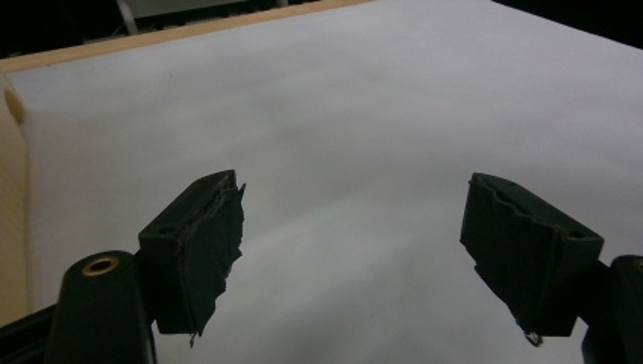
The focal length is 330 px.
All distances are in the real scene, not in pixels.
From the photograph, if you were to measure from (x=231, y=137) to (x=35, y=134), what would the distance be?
15.7 cm

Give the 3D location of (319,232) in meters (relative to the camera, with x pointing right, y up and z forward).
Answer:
(0.000, -0.031, 0.197)

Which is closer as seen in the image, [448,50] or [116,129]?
[116,129]

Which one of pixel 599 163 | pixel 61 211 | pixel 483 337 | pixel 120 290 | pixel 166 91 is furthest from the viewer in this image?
pixel 166 91

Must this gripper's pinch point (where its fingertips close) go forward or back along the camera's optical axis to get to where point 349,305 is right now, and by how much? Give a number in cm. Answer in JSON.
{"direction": "forward", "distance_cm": 5.3}

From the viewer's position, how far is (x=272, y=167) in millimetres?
237

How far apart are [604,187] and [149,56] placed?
1.438 feet

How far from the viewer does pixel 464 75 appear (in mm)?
347

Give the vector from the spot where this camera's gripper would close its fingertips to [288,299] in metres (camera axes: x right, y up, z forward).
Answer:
(-0.026, -0.053, 0.054)

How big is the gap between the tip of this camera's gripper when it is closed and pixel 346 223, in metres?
0.092

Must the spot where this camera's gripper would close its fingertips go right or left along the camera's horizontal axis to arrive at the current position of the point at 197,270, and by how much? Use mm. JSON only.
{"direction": "left", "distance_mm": 38}

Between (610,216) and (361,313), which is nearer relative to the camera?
(361,313)

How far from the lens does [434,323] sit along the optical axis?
0.159 meters

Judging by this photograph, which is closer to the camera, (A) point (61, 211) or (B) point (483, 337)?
(B) point (483, 337)

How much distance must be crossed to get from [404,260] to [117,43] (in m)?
0.446

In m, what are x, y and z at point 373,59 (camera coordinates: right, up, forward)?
(0.061, 0.137, 0.369)

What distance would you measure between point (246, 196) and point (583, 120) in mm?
298

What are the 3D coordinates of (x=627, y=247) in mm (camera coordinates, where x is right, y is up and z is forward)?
(182, -40, 193)

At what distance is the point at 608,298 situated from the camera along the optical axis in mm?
63

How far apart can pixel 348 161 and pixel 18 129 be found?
24.9 cm

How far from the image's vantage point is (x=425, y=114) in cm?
29.0

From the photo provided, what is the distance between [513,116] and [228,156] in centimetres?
24.9

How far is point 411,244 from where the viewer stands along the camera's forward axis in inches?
7.57

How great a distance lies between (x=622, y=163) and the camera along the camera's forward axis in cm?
24.8

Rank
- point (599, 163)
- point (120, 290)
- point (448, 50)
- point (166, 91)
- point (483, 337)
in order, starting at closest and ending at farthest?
point (120, 290), point (483, 337), point (599, 163), point (166, 91), point (448, 50)

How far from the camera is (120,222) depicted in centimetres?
19.9

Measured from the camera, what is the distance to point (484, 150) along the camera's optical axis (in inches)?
10.08
